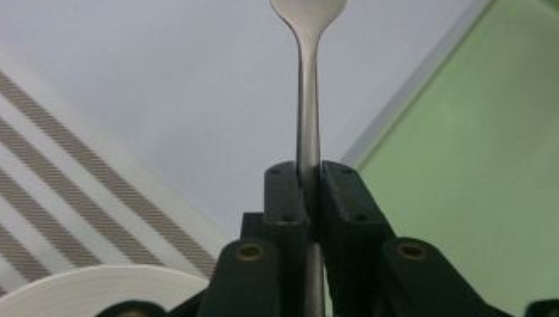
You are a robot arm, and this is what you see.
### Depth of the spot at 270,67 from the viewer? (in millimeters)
288 millimeters from the camera.

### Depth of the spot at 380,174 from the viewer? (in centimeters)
Roughly 26.0 centimeters.

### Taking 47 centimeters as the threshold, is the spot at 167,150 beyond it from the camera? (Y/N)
N

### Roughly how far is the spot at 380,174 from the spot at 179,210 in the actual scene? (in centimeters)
About 13.9 centimeters apart.

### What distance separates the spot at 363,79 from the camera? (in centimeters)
Somewhere near 29.4 centimeters.

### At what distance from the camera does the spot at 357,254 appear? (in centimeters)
About 7.2 centimeters.

